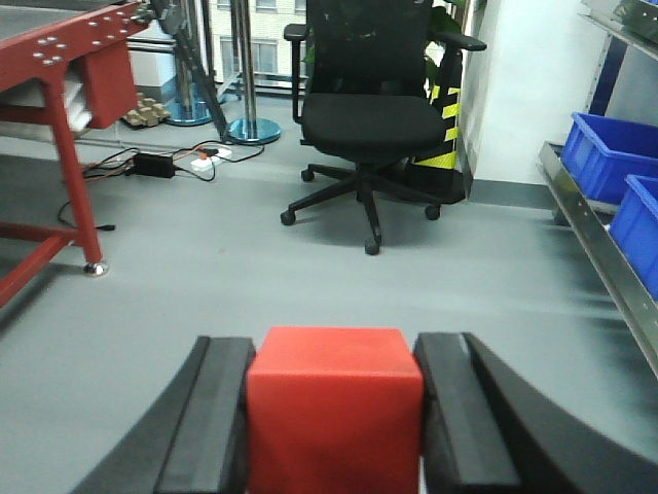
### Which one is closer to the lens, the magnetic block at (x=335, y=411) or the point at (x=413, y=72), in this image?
The magnetic block at (x=335, y=411).

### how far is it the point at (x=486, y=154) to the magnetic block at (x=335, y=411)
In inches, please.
85.7 inches.

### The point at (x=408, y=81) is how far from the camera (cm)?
210.4 centimetres.

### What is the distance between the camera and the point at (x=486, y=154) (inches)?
84.4 inches.

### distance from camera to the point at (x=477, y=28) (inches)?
92.4 inches.

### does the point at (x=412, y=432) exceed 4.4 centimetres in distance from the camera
Yes.

